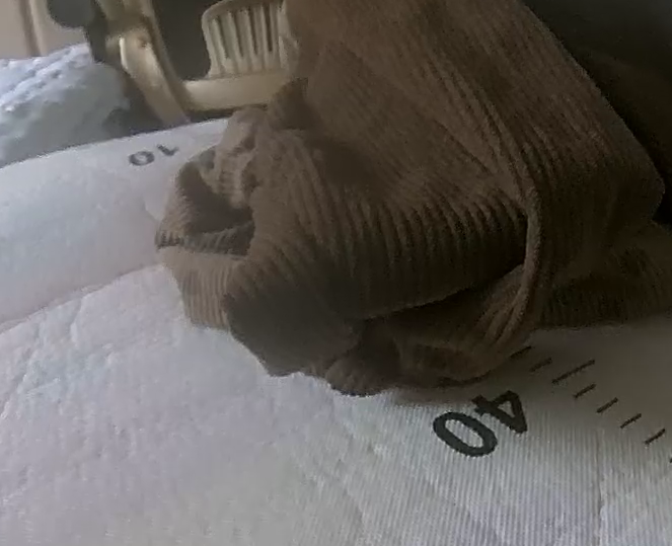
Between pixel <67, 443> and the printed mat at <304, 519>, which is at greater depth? pixel <67, 443>
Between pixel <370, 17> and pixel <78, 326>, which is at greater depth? pixel <78, 326>
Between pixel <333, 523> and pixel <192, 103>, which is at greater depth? pixel <192, 103>
